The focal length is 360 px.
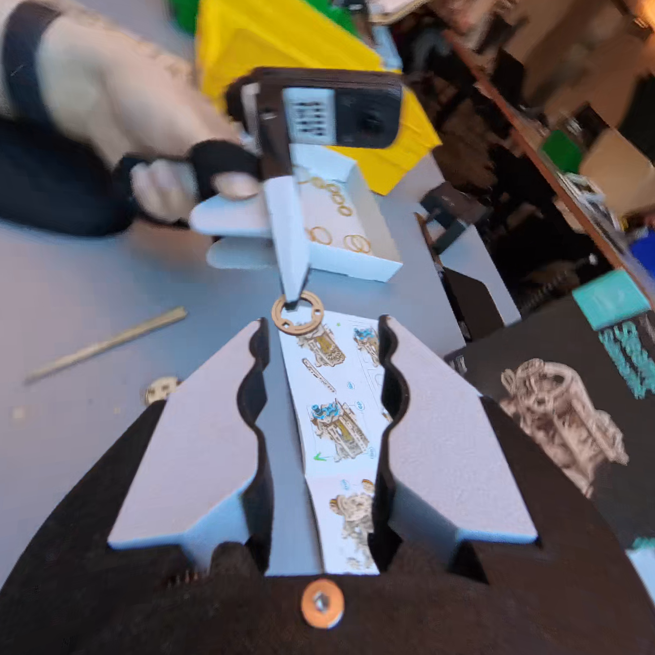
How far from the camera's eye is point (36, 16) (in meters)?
0.207

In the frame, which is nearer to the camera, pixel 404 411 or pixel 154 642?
pixel 154 642

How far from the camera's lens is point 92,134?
0.236 m

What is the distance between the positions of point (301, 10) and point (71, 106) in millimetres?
445

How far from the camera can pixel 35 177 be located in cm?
25.4

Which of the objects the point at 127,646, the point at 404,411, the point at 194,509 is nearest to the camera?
the point at 127,646

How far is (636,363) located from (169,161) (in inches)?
14.08

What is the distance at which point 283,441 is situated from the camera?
253mm

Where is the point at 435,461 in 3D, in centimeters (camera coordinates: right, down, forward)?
(2.3, 2.8, 7.4)

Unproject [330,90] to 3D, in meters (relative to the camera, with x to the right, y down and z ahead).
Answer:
(0.002, -0.154, 0.249)

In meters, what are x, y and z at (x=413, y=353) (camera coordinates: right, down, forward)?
(0.026, 0.009, 0.109)

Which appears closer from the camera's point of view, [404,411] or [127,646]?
[127,646]

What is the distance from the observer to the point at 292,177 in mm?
192

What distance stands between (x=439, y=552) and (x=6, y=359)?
0.242 metres

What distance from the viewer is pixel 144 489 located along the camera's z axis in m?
0.068

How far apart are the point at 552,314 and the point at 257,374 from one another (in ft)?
1.046

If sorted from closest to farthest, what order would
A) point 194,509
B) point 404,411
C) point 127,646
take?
point 127,646 < point 194,509 < point 404,411

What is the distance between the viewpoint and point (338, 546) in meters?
0.223

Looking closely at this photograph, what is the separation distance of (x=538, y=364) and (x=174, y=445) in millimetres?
330

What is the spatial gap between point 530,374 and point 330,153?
0.359 meters

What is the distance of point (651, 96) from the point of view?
1540 millimetres

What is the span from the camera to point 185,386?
9.6 centimetres

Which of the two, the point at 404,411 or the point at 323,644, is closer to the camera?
the point at 323,644
